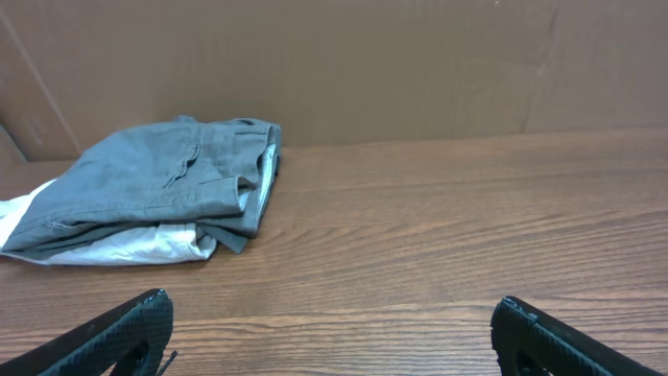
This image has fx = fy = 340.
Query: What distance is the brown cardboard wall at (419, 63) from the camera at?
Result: About 54.8 centimeters
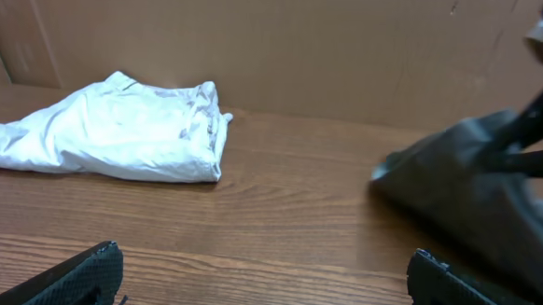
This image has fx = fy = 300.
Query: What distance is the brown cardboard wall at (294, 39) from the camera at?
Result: About 54.0 centimeters
